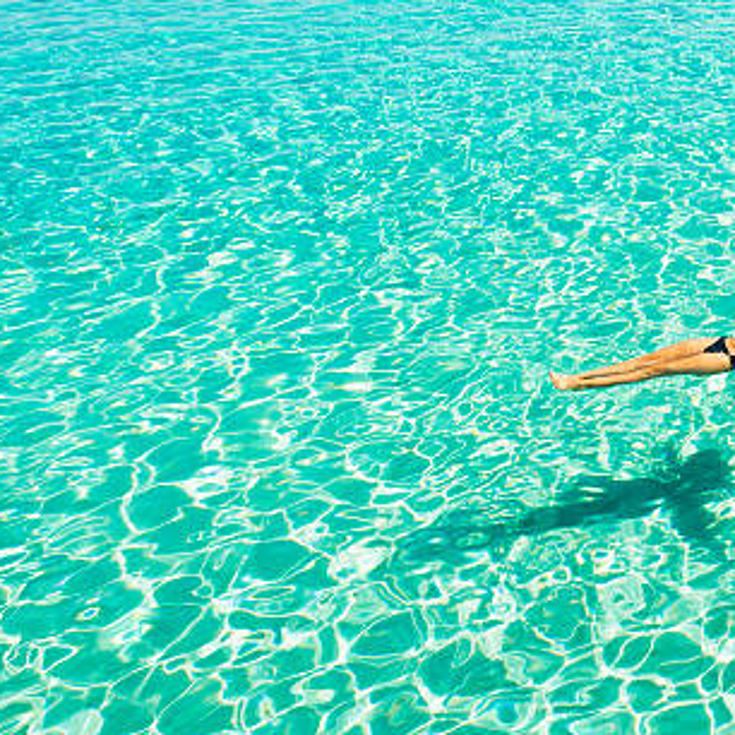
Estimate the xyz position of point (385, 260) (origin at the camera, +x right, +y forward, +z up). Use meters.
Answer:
(0.20, 10.82, 1.15)

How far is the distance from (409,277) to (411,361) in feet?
5.14

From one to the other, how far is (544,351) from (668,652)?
3.48 m

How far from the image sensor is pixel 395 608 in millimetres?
6717

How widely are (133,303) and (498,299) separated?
3.66m

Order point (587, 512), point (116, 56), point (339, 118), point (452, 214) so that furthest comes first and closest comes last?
point (116, 56)
point (339, 118)
point (452, 214)
point (587, 512)

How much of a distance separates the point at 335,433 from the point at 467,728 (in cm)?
301

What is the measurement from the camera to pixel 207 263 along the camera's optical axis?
11.0 m

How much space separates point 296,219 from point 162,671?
6.53 m

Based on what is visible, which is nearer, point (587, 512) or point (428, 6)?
point (587, 512)

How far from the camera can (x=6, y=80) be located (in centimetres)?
1728

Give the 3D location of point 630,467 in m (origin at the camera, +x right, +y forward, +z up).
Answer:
(2.05, 7.77, -0.77)

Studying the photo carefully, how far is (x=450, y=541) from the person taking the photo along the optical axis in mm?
7219

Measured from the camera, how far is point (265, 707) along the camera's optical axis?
20.2ft

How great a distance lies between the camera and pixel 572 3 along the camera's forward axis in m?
20.5

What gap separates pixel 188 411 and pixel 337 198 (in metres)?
4.52

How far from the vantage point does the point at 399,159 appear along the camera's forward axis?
1339 cm

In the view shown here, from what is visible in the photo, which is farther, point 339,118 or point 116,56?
point 116,56

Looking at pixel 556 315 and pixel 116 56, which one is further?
pixel 116 56

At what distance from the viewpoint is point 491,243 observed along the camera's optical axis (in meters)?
11.0

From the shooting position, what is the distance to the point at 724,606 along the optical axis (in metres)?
6.46

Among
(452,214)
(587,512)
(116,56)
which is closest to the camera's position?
(587,512)

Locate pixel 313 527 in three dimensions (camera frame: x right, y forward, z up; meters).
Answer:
(-0.38, 7.45, -1.15)
